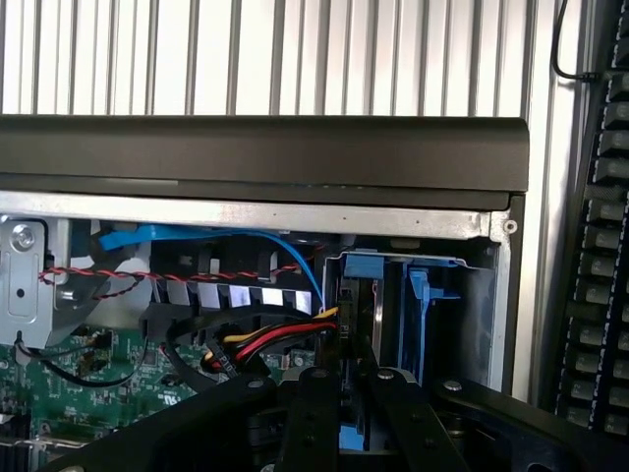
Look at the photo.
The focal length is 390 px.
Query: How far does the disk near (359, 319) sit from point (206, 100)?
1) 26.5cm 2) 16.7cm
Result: 1
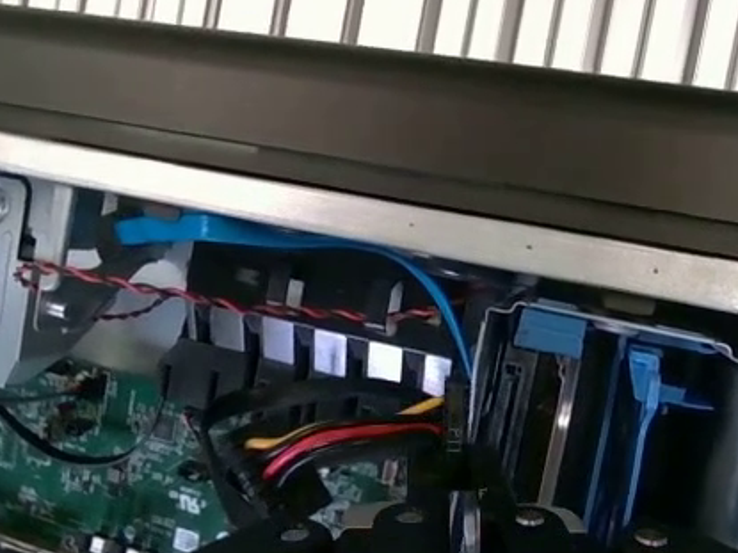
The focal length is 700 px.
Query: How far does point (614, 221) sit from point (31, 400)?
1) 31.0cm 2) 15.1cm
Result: 1
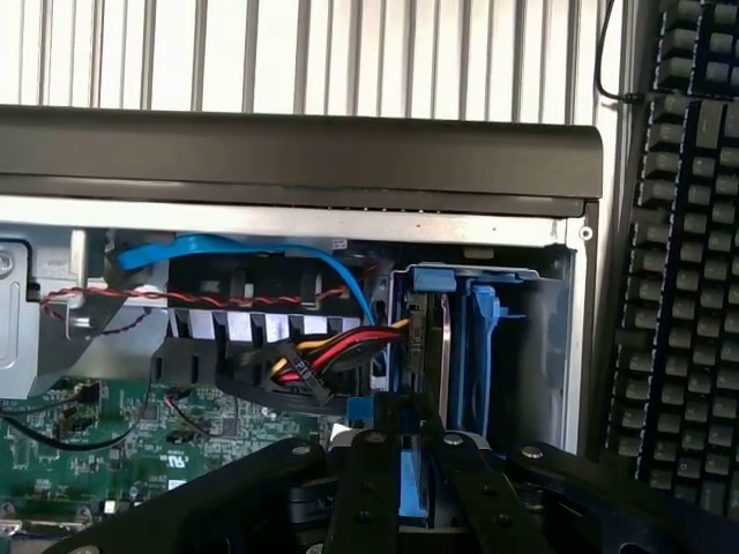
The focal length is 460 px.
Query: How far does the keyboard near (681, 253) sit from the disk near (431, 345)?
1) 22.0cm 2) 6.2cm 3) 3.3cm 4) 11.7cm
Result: 1
